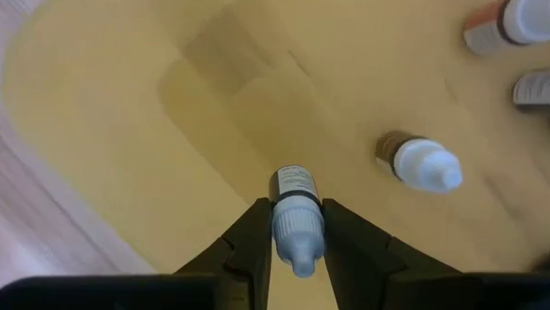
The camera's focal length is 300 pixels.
Q1. Range to the point at (477, 102)?
[A] 0.067 m
[B] 0.134 m
A1. [B]

Q2. Range to the point at (17, 105)?
[A] 0.050 m
[B] 0.140 m
[C] 0.084 m
A2. [B]

Q3. Range to the point at (228, 213)?
[A] 0.212 m
[B] 0.147 m
A3. [B]

Q4. Range to the point at (427, 148)?
[A] 0.102 m
[B] 0.216 m
A4. [A]

Q5. Range to the point at (492, 71)?
[A] 0.077 m
[B] 0.132 m
[C] 0.026 m
[D] 0.044 m
A5. [B]

